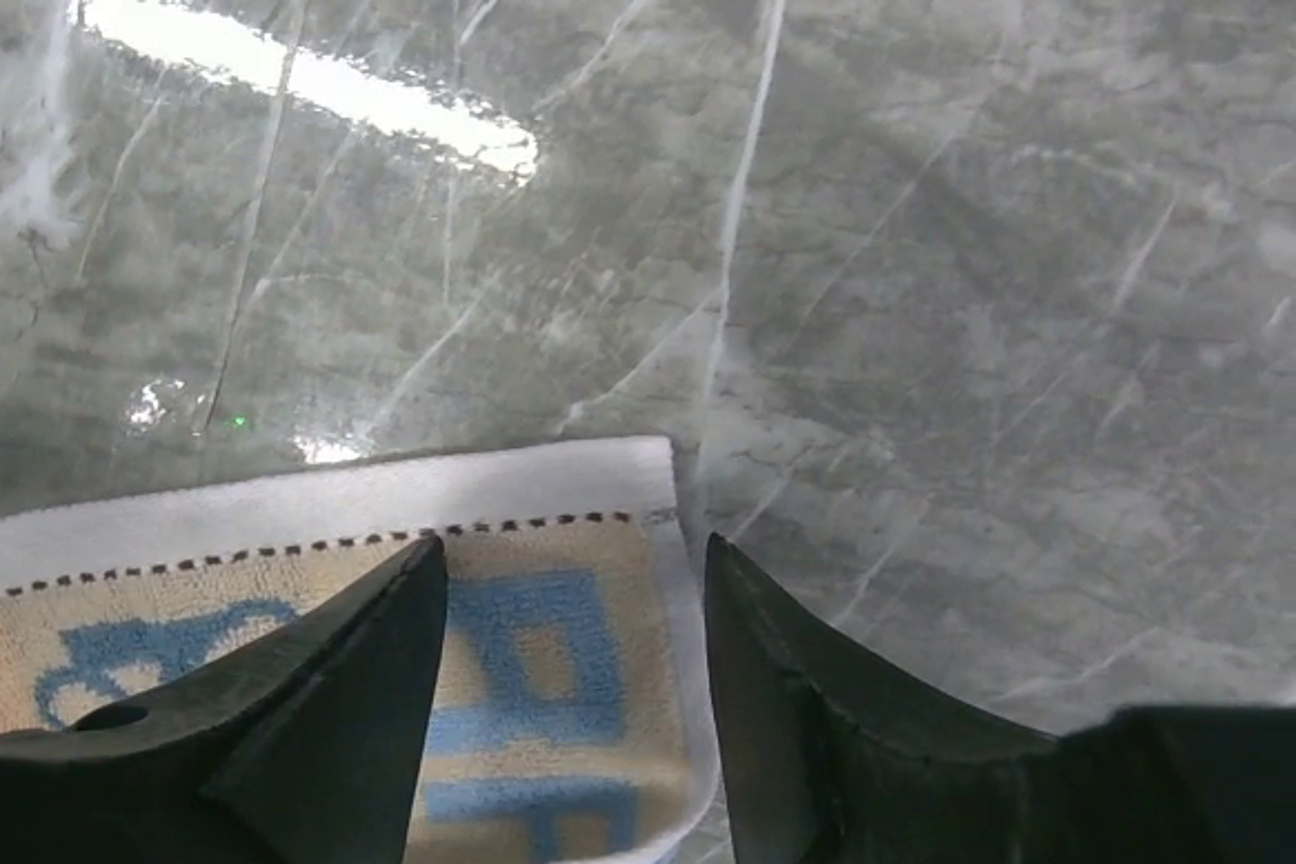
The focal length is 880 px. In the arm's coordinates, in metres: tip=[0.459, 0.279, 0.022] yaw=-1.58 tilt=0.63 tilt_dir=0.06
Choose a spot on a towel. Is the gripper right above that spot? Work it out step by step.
Towel: pixel (572, 756)
Spot straight below the gripper: (573, 549)
Error right in the image ≈ -0.001 m
Error up in the image ≈ -0.041 m
Image right, in the arm's axes = (cos(yaw), sin(yaw)) = (cos(-1.58), sin(-1.58)) = (-0.009, -1.000)
Image up, in the arm's axes = (-sin(yaw), cos(yaw)) = (1.000, -0.009)
Move = error right × image right + error up × image up = -0.001 × (-0.009, -1.000) + (-0.041) × (1.000, -0.009) = (-0.041, 0.001) m
Target = tip + move = (0.459, 0.279) + (-0.041, 0.001) = (0.418, 0.280) m
Length of the move = √((-0.041)² + 0.001²) = 0.041 m
Lined up (within 0.02 m)? 0.041 ≥ 0.02, so no
